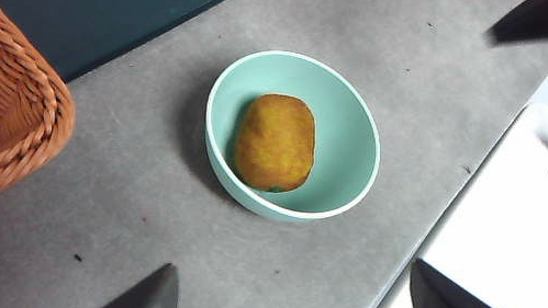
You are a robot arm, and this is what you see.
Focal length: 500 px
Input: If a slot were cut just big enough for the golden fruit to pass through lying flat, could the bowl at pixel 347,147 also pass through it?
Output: no
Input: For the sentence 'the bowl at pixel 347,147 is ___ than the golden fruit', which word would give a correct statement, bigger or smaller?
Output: bigger
